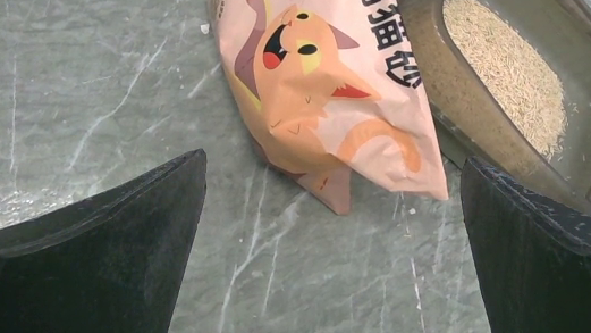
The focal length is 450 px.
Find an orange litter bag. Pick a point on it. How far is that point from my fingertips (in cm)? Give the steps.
Where the fingertips would meet: pixel (332, 163), depth ≈ 14.9 cm
Orange litter bag: pixel (320, 65), depth ≈ 30.4 cm
Ahead = object depth − fingertip depth = 30.4 − 14.9 = 15.5 cm
Right of the fingertips ≈ -1.4 cm
Down from the fingertips ≈ -4.9 cm
Distance = √(ahead² + right² + down²) = √(15.5² + (-1.4)² + (-4.9)²) = 16.3 cm
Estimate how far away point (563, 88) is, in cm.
57.9
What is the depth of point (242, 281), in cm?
34.3
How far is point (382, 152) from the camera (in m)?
0.313
